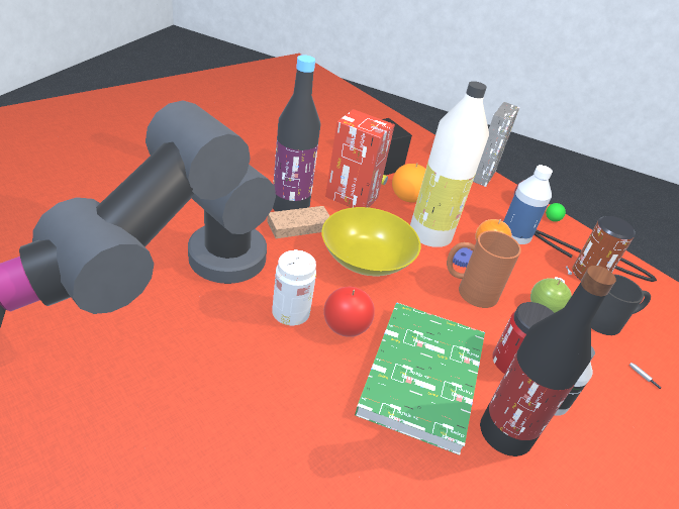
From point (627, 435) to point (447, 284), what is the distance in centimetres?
36.3

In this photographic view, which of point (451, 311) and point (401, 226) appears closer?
point (451, 311)

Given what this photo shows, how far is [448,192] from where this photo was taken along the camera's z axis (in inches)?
39.48

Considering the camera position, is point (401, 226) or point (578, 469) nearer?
point (578, 469)

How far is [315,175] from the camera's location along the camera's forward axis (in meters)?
1.218

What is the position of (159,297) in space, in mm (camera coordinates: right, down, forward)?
(-285, 68, 884)

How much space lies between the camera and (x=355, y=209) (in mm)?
1058

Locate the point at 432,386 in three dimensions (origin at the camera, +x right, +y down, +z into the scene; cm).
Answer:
(13.3, 18.8, 80.0)

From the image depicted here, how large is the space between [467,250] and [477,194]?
23.2cm

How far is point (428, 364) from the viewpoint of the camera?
830 millimetres

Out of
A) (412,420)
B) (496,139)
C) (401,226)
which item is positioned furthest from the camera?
(496,139)

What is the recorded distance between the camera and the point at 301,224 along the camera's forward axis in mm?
1041

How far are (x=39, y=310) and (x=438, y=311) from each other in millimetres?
623

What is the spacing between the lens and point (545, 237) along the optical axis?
1162mm

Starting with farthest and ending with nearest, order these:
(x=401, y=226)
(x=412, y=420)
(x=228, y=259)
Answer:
(x=401, y=226), (x=228, y=259), (x=412, y=420)

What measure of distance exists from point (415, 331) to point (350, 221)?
0.909 feet

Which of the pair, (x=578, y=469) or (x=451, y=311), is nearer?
(x=578, y=469)

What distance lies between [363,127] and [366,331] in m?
0.391

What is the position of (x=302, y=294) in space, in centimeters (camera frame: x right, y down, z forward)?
(-5.5, 5.9, 83.1)

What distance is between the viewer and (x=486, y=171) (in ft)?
4.138

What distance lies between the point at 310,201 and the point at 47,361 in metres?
0.566

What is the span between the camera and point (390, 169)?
1.254 meters

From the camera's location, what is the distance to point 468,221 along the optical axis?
1.167m
